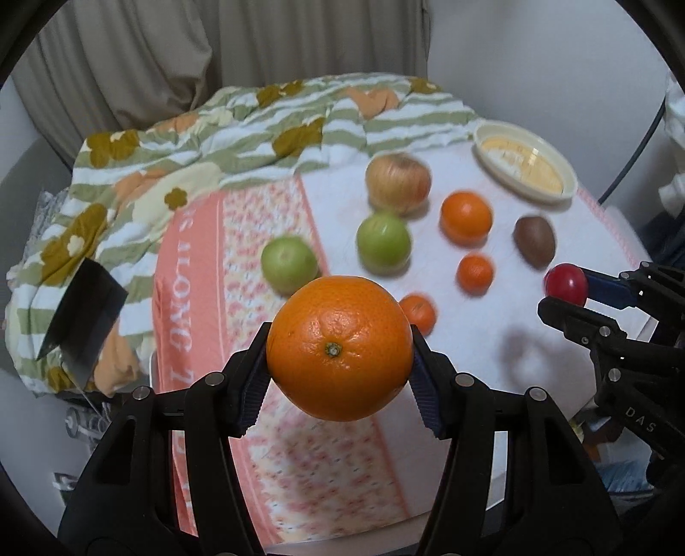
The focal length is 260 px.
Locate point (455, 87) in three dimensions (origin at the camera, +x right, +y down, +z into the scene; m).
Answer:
(0.572, -0.875, 1.014)

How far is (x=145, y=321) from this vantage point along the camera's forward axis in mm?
439

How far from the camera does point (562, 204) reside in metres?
0.30

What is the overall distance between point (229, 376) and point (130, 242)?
27.65 inches

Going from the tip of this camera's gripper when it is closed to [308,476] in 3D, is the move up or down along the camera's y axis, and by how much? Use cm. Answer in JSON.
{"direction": "down", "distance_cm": 13.4}

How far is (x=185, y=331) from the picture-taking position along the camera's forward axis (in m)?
0.22

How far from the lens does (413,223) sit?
28.8 centimetres

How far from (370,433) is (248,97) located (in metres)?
1.18

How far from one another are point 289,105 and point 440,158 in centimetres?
76.0

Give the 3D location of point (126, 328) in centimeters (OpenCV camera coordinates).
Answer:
(-48.0, 14.8, 42.9)

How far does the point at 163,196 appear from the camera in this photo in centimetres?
57.4

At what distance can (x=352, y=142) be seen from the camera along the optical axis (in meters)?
0.64

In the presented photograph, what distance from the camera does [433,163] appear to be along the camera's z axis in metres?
0.35

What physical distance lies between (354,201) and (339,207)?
0.066ft

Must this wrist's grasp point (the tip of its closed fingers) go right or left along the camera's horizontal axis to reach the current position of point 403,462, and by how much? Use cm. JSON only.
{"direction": "right", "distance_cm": 5.0}

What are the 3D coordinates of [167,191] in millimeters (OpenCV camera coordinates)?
(-467, -189, 580)

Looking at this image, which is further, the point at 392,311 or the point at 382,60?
the point at 382,60

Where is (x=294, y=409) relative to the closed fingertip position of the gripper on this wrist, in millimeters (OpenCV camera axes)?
(-37, 85, 57)

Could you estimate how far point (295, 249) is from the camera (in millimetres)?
222

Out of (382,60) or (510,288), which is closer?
(510,288)

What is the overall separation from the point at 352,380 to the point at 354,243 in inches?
8.04

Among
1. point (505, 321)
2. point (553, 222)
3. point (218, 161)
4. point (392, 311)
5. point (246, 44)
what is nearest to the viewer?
point (392, 311)

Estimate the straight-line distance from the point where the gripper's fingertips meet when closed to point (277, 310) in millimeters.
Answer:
123

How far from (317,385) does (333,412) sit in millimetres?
14

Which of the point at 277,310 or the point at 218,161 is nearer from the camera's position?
the point at 277,310

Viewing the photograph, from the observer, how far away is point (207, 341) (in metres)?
0.22

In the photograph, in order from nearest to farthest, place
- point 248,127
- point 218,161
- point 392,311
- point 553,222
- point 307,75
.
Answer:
point 392,311 < point 553,222 < point 218,161 < point 248,127 < point 307,75
